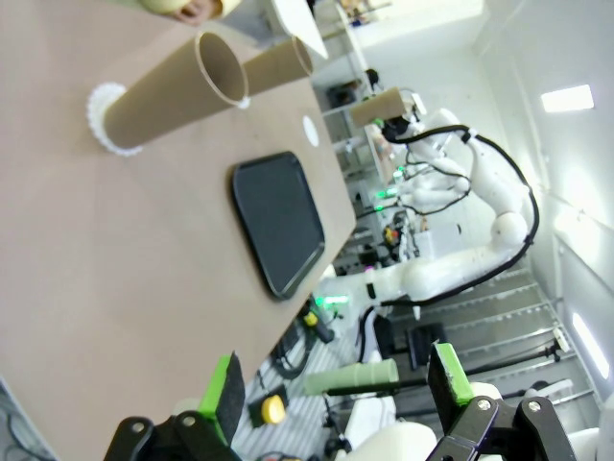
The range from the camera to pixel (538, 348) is 3.60 metres.
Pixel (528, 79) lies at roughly 3.39 metres from the camera.
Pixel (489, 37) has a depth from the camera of 3.92 metres.
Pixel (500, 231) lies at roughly 0.95 metres from the camera.
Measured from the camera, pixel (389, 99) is 0.94 metres away.
